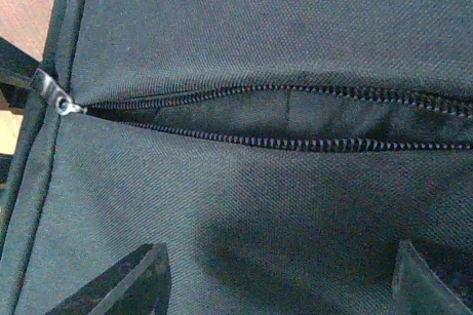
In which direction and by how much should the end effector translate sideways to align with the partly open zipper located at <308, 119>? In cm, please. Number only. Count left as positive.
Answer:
-0.6
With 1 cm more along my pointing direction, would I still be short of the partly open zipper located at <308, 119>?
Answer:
Yes
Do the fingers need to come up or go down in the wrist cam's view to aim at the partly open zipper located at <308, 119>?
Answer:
up
